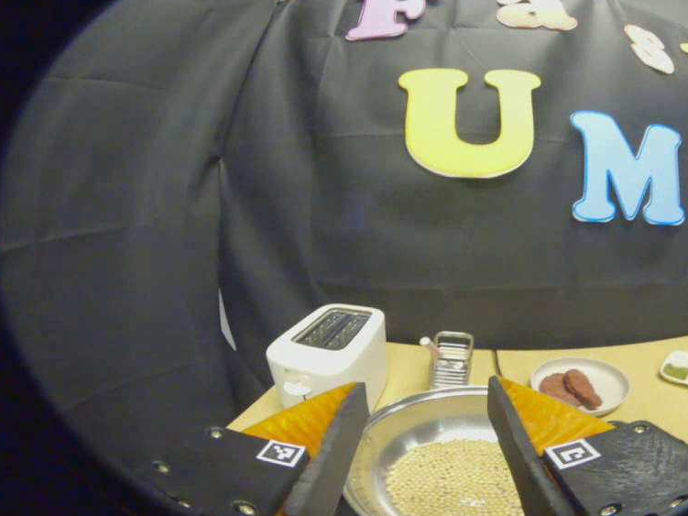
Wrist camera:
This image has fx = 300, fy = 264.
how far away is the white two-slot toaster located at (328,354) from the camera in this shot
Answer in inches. 14
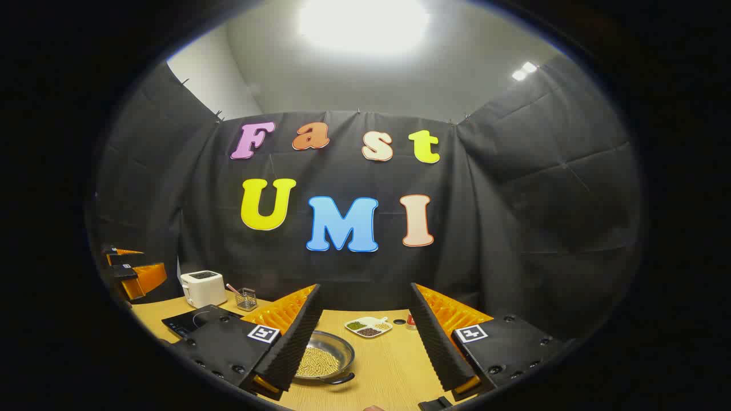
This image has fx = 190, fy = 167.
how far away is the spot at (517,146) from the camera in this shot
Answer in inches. 22
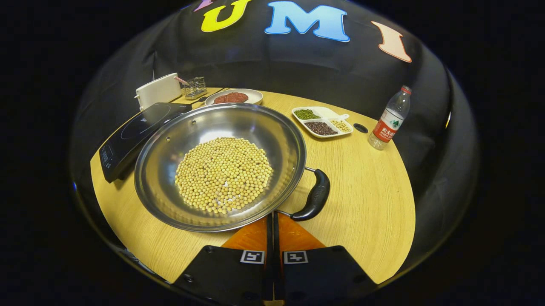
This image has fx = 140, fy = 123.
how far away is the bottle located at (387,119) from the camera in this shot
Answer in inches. 10
